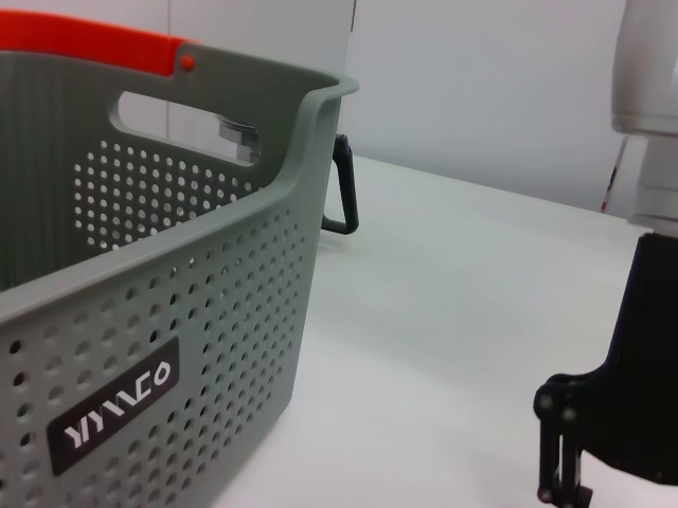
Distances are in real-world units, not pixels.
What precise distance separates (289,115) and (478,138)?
1.987 feet

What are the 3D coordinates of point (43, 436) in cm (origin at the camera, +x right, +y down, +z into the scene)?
(-8.3, 5.2, 18.8)

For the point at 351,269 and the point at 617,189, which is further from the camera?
the point at 617,189

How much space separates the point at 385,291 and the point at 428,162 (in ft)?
1.465

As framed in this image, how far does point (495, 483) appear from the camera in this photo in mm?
352

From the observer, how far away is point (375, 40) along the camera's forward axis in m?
0.917

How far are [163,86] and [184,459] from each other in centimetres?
23.2

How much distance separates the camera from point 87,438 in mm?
205

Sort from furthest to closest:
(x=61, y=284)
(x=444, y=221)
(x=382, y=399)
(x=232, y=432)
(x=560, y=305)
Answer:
(x=444, y=221), (x=560, y=305), (x=382, y=399), (x=232, y=432), (x=61, y=284)

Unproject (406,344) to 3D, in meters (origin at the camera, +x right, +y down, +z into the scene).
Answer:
(0.055, 0.064, 0.474)

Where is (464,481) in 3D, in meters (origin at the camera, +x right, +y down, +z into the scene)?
(0.072, 0.121, 0.351)

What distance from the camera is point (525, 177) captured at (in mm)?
913

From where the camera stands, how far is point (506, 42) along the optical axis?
860mm

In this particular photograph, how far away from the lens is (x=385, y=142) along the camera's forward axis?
0.964 m

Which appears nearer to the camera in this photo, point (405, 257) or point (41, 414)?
point (41, 414)

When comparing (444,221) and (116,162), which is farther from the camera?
(444,221)

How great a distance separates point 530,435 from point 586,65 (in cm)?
60.6

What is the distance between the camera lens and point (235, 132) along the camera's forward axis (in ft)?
1.840

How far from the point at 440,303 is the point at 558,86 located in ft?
1.514

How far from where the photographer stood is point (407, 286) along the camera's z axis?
0.566m

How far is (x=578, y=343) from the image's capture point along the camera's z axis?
511mm

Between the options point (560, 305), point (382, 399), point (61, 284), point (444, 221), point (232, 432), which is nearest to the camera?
point (61, 284)

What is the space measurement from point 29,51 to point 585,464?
0.420m
